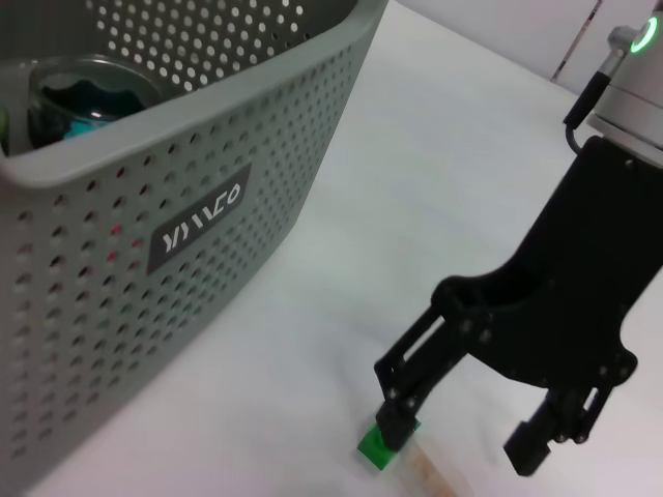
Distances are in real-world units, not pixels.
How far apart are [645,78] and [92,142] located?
17.2 centimetres

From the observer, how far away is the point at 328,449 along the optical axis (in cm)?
29.1

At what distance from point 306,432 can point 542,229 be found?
0.143 m

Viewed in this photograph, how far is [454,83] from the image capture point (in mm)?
668

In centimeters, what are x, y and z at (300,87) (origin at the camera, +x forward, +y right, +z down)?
(24.5, -0.9, -6.4)

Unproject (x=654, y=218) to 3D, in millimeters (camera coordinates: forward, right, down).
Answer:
(209, 108, -11)

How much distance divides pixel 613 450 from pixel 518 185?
10.04 inches

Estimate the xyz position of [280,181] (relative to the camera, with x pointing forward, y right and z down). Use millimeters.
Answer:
(289, -21, -33)

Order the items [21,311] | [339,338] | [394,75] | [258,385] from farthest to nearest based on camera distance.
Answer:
[394,75] > [339,338] > [258,385] > [21,311]

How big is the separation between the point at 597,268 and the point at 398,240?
213mm

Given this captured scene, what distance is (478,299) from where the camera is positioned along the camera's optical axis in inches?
9.32

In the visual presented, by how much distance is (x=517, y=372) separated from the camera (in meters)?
0.236

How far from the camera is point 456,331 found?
23.6 centimetres

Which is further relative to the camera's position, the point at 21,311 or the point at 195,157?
the point at 195,157

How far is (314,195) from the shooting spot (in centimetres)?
43.3

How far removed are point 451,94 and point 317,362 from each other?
1.337ft

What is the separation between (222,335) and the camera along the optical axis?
1.045 feet

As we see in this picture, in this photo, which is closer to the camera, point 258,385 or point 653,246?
point 653,246

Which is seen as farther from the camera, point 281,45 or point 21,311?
point 281,45

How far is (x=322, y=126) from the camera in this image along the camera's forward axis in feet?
1.015

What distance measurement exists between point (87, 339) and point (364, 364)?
0.168 m

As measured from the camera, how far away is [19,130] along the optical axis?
374mm

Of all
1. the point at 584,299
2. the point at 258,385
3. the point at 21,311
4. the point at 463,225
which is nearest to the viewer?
the point at 21,311
